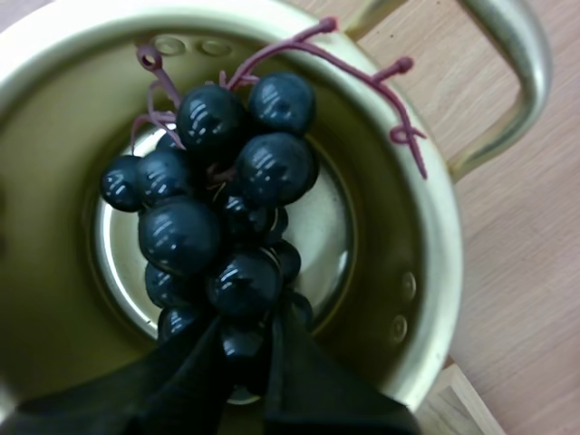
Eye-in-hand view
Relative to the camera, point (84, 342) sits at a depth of 14 centimetres.
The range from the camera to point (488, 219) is 17 centimetres.
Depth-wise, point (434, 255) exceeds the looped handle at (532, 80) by 2 centimetres.
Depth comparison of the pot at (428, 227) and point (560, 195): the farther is point (560, 195).
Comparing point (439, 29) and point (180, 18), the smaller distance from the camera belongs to point (180, 18).
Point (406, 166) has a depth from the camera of 10 centimetres.
